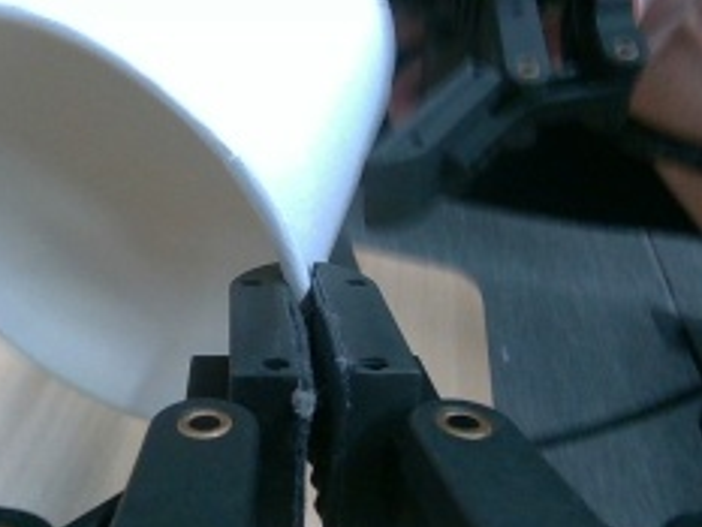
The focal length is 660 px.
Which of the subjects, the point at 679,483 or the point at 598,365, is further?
the point at 598,365

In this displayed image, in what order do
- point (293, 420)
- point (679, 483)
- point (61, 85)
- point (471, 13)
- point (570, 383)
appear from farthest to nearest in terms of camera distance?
point (570, 383)
point (679, 483)
point (471, 13)
point (61, 85)
point (293, 420)

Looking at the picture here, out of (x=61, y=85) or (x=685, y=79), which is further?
(x=685, y=79)

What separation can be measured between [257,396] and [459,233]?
5.236ft

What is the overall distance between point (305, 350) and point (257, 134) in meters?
0.03

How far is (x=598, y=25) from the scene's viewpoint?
0.17 meters

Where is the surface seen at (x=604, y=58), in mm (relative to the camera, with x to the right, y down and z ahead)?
(56, -46, 162)

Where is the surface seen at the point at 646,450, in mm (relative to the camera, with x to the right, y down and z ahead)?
(517, 336, 1254)

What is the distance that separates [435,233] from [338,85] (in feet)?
4.93

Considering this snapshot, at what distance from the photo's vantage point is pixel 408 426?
0.07m

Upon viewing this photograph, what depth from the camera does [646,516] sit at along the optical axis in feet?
3.77

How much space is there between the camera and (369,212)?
5.99 inches

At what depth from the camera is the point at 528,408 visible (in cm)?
128.6

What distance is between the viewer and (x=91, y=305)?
0.17m

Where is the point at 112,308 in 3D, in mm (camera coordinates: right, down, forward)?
(-67, 13, 176)

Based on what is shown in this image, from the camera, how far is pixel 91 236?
172 mm

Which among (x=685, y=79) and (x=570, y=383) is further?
(x=570, y=383)

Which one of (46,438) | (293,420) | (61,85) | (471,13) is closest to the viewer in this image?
(293,420)

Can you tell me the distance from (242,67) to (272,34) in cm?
2.0

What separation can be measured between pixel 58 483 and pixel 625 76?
0.876ft

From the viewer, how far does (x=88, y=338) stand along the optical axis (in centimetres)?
17.4

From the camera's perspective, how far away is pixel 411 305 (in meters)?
0.43

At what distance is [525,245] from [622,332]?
298 mm
